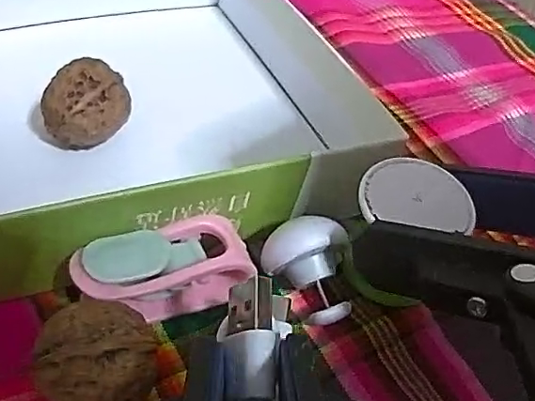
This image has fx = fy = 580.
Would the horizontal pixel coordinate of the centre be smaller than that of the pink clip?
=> no
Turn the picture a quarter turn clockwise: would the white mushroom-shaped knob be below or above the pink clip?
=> below
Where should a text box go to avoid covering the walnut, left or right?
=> right
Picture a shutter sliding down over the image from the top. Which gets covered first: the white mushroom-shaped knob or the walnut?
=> the walnut
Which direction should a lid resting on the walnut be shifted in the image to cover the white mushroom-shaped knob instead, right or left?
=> right
